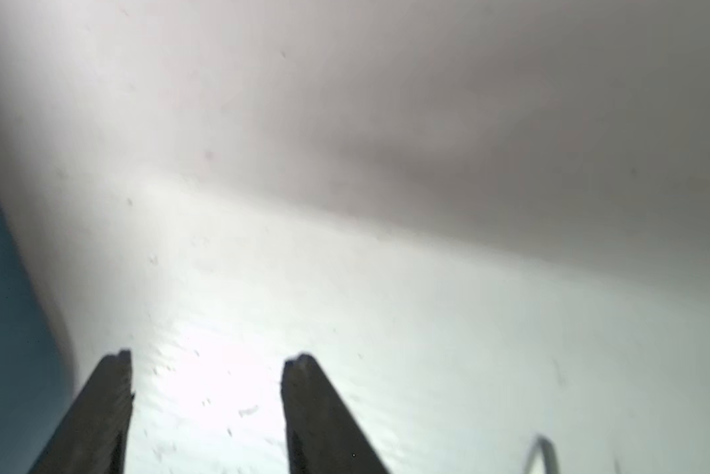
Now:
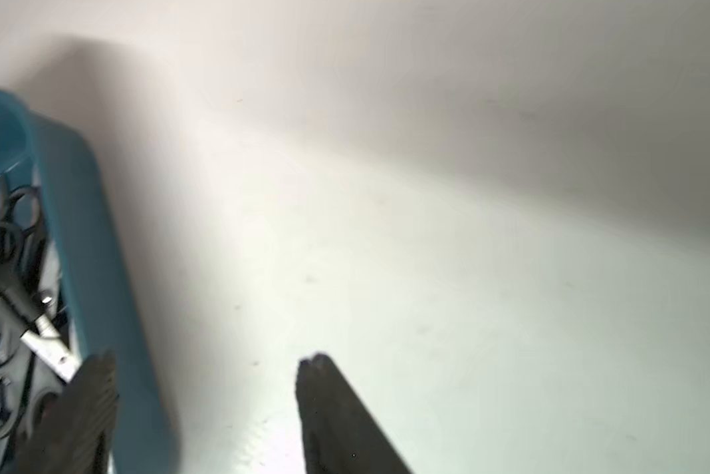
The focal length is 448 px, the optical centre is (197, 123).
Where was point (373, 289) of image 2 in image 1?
[281, 153]
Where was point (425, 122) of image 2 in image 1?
out of view
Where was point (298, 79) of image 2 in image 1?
out of view
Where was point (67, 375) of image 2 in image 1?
out of view
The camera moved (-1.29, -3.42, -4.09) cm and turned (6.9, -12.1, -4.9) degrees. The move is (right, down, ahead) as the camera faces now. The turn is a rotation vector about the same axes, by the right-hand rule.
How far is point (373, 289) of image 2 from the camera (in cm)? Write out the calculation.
In image 1: (281, 153)
Lens distortion: small, but non-square pixels can throw off triangulation
Depth ≈ 20.3 cm
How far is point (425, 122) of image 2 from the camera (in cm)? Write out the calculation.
In image 1: out of view, so can't triangulate
Depth ≈ 20.6 cm
